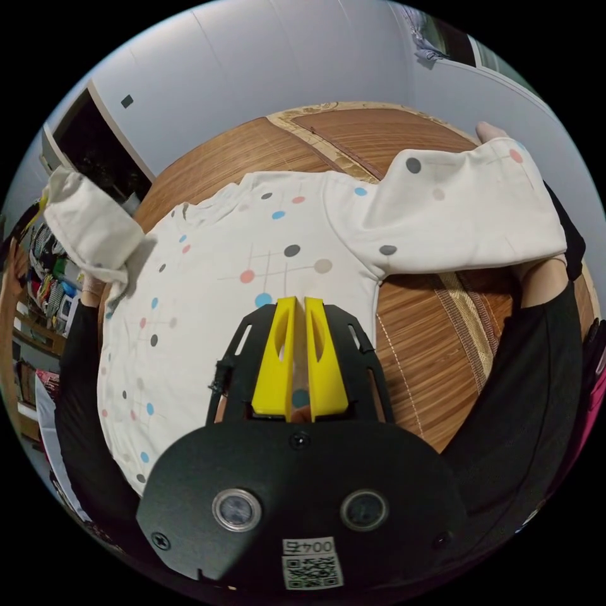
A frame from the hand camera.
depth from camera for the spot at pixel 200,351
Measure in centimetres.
19.8 centimetres

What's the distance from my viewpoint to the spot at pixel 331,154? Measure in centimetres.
31.1 centimetres

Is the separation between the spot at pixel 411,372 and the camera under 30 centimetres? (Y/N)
Y

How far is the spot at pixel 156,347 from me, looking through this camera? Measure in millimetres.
212 millimetres

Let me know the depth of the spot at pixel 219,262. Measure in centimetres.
24.4 centimetres

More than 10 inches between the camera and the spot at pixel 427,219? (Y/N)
N

